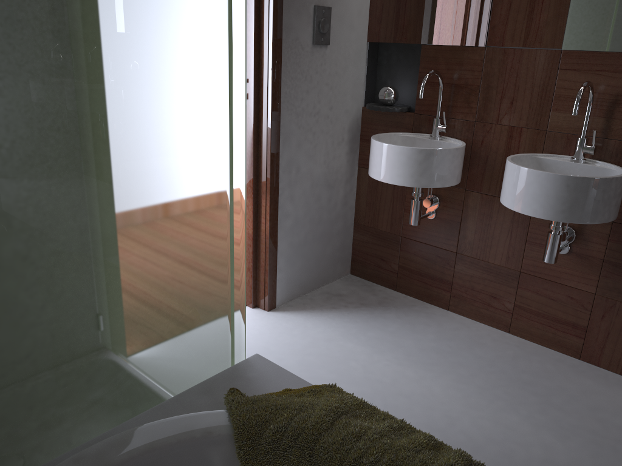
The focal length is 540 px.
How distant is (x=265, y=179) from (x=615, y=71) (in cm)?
146

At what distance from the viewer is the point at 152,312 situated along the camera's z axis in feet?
3.88

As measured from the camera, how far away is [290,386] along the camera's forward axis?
1332 mm

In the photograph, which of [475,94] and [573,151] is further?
[475,94]

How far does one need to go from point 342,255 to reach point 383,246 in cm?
24

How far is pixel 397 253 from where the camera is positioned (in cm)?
287

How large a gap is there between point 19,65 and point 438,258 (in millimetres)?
2186

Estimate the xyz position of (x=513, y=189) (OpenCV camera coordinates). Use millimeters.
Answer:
(746, -162, 1983)

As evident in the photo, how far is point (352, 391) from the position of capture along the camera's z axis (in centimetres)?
207

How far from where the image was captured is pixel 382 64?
2801 millimetres

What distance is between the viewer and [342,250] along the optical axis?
3001 millimetres

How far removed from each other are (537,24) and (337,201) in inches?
48.4

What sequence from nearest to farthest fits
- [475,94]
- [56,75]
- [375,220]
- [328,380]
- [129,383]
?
[56,75]
[129,383]
[328,380]
[475,94]
[375,220]

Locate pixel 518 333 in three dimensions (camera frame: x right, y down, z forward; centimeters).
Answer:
(97, 47, 251)

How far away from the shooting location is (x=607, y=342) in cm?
225

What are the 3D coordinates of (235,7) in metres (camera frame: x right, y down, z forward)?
(-0.16, -0.48, 1.14)

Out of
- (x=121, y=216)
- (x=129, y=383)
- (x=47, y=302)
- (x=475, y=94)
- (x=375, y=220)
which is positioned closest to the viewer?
(x=47, y=302)

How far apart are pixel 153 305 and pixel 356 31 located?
6.32 ft

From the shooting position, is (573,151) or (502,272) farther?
(502,272)

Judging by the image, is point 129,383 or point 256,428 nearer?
point 256,428

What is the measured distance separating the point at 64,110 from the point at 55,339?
16.9 inches

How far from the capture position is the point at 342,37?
2.56 meters

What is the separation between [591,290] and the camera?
2248 millimetres
